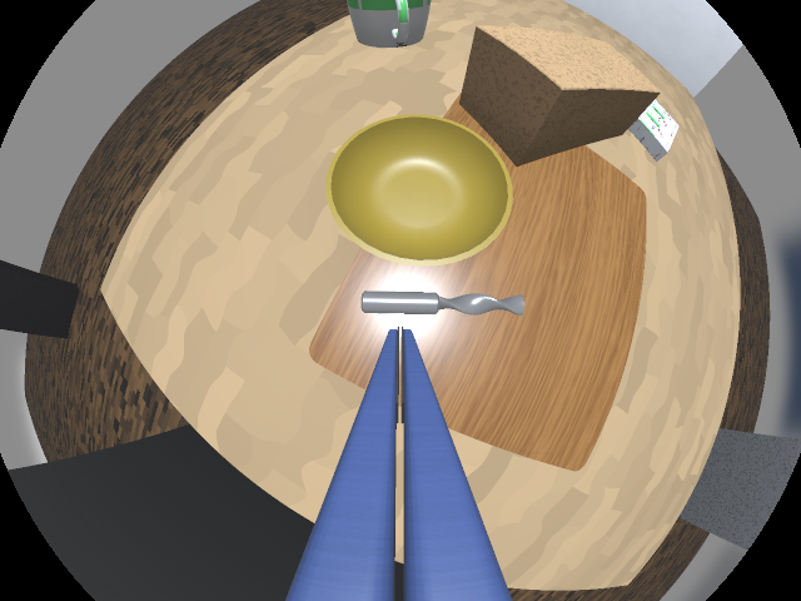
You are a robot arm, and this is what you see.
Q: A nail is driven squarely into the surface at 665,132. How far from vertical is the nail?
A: 0 degrees
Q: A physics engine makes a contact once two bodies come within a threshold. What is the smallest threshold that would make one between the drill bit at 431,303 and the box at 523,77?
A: 9.7 cm
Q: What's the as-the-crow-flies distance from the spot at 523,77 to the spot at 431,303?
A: 14.7 cm
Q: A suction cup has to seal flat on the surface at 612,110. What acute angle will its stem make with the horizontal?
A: 0 degrees
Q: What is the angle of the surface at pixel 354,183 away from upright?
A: 45 degrees
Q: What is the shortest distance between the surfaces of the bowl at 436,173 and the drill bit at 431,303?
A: 1.6 cm
